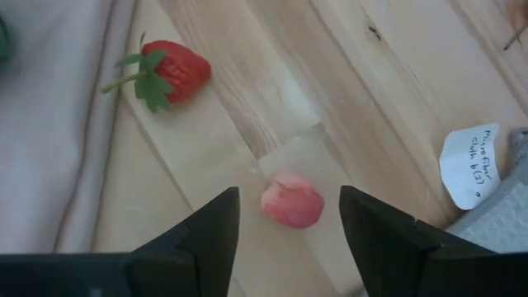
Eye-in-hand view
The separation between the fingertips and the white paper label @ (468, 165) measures 11.7 centimetres.
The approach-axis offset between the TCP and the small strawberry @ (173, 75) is 3.8 centimetres.
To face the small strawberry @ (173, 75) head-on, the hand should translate 5.5 centimetres left and 4.4 centimetres up.
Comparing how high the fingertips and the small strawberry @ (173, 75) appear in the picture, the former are lower.
